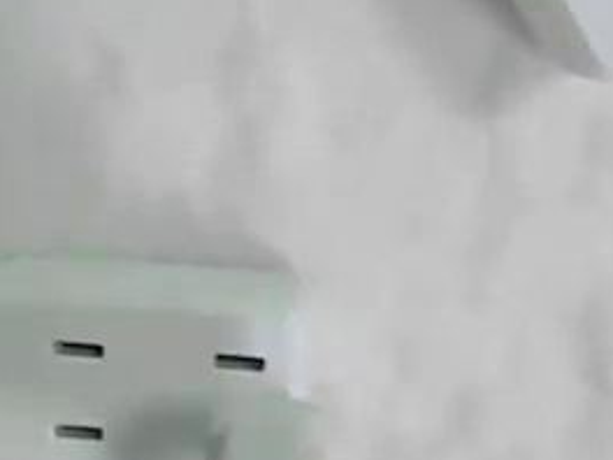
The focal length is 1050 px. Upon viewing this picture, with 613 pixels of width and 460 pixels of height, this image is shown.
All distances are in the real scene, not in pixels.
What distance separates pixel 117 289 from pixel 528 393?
0.216ft

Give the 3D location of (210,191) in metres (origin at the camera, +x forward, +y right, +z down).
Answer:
(0.156, -0.014, -0.006)

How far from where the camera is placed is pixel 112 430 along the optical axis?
157mm

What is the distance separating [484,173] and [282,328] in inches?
1.47

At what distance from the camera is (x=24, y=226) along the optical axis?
157 millimetres

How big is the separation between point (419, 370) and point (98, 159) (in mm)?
58

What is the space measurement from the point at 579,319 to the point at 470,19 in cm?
4.8

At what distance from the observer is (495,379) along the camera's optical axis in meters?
0.163

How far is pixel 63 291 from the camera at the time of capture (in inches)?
6.03

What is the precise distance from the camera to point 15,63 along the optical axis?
15.1 cm

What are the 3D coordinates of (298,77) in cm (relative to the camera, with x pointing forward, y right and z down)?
(15.2, -0.1, -2.1)

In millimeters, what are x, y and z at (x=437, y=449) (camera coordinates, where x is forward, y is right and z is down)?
(166, 21, 35)

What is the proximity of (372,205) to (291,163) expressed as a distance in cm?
1.4

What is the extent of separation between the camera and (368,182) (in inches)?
6.14

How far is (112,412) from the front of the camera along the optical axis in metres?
0.156

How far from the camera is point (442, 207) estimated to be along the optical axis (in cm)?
15.7

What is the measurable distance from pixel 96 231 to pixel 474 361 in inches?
2.42

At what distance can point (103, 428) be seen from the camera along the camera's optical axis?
0.157 m
